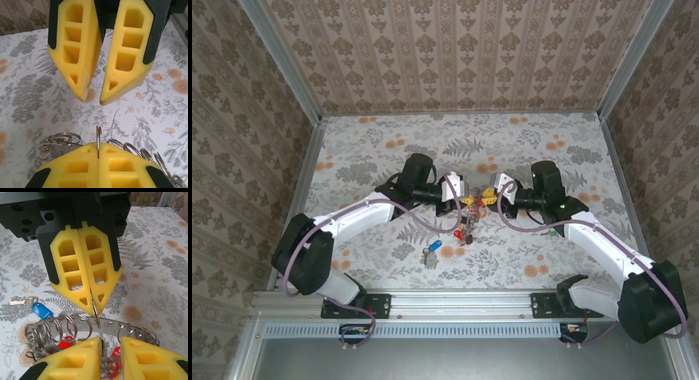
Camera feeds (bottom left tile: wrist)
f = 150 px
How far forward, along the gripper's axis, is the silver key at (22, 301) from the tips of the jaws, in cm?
19.4 cm
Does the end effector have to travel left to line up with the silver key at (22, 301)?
yes
